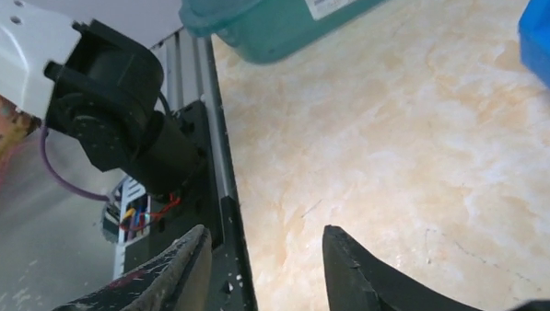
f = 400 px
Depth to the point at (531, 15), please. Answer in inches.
about 9.0 inches
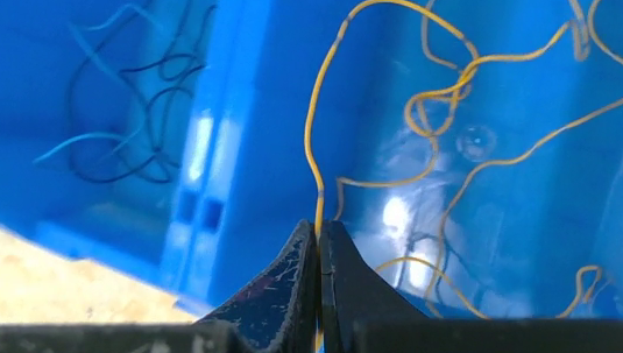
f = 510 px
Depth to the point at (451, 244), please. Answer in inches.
about 9.9 inches
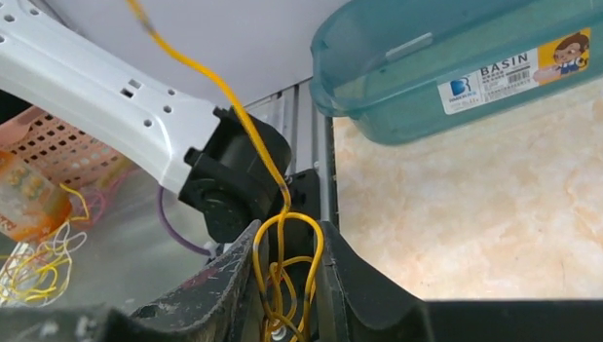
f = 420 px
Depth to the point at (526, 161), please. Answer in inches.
about 14.1 inches
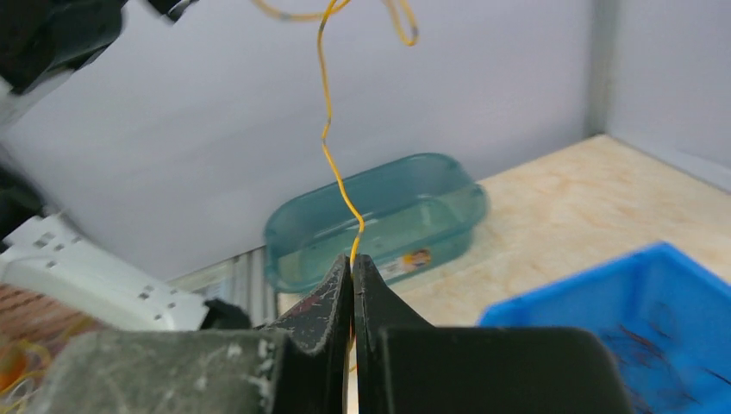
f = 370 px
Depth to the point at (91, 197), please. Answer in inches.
about 25.0 inches
